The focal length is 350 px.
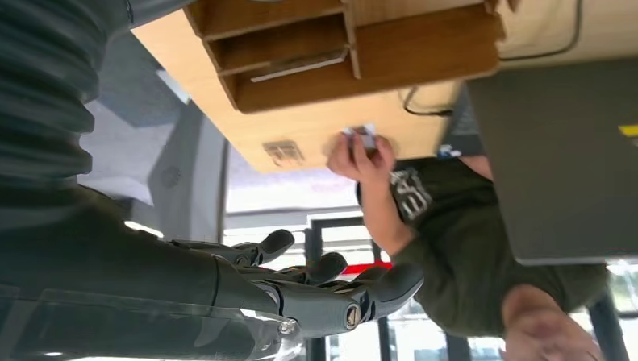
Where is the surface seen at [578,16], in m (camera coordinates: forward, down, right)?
(0.353, -0.170, 0.268)

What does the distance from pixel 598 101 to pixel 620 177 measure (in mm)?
100

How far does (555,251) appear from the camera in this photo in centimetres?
30.8

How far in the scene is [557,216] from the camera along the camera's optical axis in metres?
0.32

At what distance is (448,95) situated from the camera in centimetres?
48.9

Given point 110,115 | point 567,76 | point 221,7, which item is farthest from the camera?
point 110,115

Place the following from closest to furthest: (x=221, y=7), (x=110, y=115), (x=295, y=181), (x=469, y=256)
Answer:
(x=221, y=7)
(x=469, y=256)
(x=110, y=115)
(x=295, y=181)

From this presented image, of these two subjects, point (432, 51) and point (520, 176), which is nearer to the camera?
point (432, 51)

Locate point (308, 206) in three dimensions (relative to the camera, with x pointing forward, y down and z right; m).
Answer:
(3.351, 0.254, -0.098)

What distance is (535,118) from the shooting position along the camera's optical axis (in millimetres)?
380

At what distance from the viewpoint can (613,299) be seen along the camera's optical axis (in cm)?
280.5

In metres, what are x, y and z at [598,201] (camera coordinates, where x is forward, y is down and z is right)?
(0.321, 0.020, 0.266)

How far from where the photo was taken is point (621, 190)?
32.2cm

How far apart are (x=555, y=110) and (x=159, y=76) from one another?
1578 mm

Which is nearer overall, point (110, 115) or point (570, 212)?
point (570, 212)

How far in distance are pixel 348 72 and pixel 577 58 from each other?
331 mm

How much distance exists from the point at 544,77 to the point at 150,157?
232.5 centimetres

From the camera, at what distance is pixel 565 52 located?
1.310 ft

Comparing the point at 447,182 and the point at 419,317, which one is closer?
the point at 447,182

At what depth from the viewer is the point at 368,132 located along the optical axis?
58.3 cm

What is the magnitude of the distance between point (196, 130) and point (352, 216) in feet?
7.91

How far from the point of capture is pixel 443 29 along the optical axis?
0.25 metres

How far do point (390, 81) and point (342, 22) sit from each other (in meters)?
0.05
